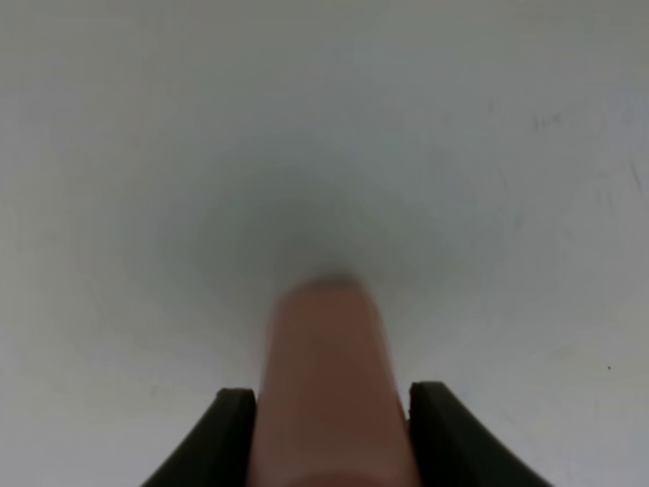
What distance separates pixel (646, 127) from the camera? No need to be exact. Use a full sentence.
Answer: From where the picture was taken, pixel (646, 127) is about 15 cm away.
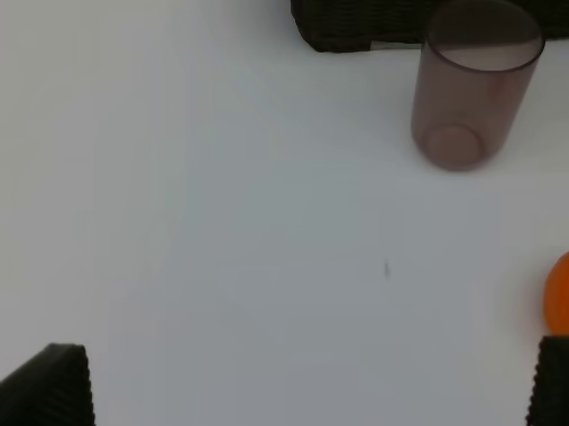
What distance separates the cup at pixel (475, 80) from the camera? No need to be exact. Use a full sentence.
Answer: From where the picture was taken, the cup at pixel (475, 80) is about 39 cm away.
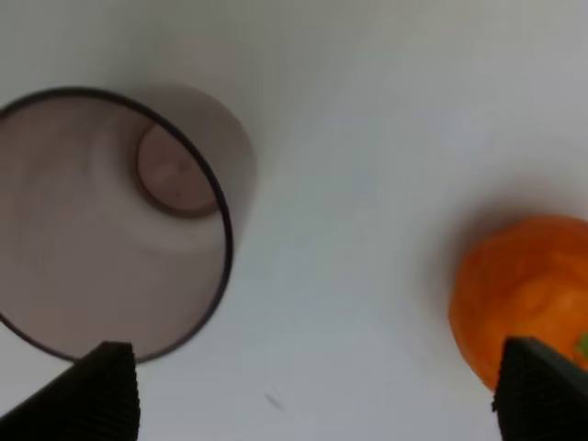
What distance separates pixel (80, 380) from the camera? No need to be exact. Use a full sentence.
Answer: From where the picture was taken, pixel (80, 380) is about 9 cm away.
